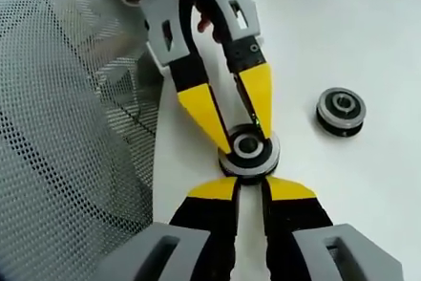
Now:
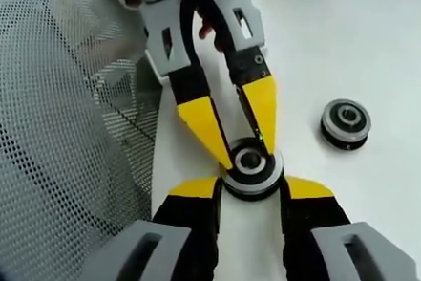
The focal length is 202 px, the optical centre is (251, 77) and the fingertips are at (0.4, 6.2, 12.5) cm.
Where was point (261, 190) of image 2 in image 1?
[259, 173]
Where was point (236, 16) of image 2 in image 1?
[232, 8]
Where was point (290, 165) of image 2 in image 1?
[285, 153]
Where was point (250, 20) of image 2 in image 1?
[246, 11]
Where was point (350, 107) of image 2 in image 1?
[345, 95]
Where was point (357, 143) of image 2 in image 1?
[353, 130]
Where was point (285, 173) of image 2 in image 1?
[280, 159]
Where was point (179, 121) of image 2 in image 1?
[180, 108]
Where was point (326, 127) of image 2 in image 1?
[321, 114]
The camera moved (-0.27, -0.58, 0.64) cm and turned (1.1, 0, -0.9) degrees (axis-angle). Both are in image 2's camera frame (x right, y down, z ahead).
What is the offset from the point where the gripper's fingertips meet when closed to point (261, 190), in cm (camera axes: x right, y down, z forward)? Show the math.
Same point in image 1: (259, 173)
Lens distortion: too large to triangulate
Depth ≈ 10.8 cm
Right of the camera ≈ 0.6 cm
Down from the camera ≈ 6.7 cm
Offset = (right, down, depth) − fingertips = (0.6, 6.7, 10.8) − (0.4, 6.2, 12.5) = (0.2, 0.5, -1.7) cm
Is that point where the fingertips would close? yes
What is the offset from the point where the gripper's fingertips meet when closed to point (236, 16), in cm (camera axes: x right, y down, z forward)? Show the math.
Same point in image 1: (232, 8)
Lens distortion: small
Corrected for the turn = (232, 8) rotated by (-1.1, 0, 0.9) degrees = (233, 12)
Disparity in y = 12 − 16 = -4 px, too small to triangulate
Depth ≈ 13.2 cm
Right of the camera ≈ -1.1 cm
Down from the camera ≈ -4.1 cm
Offset = (right, down, depth) − fingertips = (-1.1, -4.1, 13.2) − (0.4, 6.2, 12.5) = (-1.5, -10.3, 0.7) cm
Is that point where the fingertips would close? no
